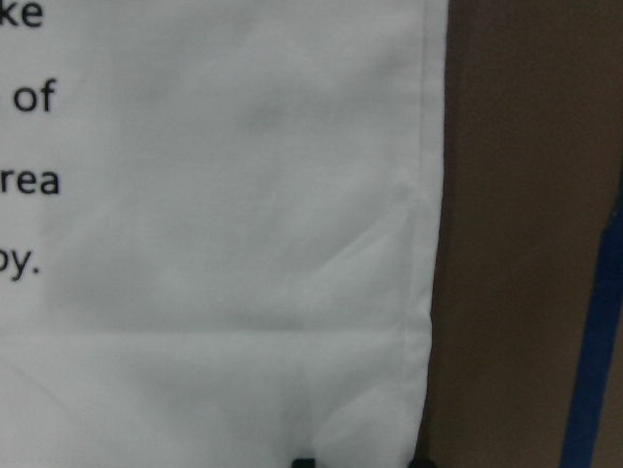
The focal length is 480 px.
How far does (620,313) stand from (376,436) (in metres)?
0.08

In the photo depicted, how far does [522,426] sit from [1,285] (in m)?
0.16

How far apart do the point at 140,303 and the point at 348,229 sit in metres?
0.06

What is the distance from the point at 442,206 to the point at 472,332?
0.04 m

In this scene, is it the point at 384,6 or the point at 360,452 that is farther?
the point at 360,452

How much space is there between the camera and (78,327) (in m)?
0.14

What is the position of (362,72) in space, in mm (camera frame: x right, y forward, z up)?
(14, 132, 44)

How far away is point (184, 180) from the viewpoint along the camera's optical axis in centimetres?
13.6

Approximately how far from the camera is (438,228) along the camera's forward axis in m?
0.14

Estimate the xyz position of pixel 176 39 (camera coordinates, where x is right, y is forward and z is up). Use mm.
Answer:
(-36, 130, 52)

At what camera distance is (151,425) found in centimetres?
14.8

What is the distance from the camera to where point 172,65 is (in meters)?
0.13

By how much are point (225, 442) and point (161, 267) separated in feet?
0.19

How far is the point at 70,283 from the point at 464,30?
13.2cm

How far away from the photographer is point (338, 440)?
149 mm

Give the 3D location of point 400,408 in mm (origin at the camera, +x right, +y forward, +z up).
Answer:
(27, 148, -54)

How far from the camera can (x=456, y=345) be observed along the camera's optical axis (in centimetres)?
14.7

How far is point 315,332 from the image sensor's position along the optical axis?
14.3 cm

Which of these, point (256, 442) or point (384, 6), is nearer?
point (384, 6)

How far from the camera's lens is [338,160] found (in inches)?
5.33
